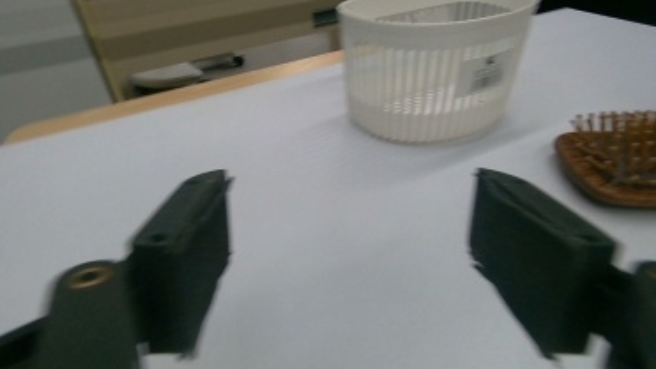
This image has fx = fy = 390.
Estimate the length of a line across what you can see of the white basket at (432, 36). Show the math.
Actual span ~ 14.5 cm
Opposite edges: (342, 28), (513, 81)
Span in pixels = sqrt((513 - 342)**2 + (81 - 28)**2) = 179 px
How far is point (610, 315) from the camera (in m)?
0.066
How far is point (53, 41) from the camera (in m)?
1.186
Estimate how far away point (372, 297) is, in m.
0.207
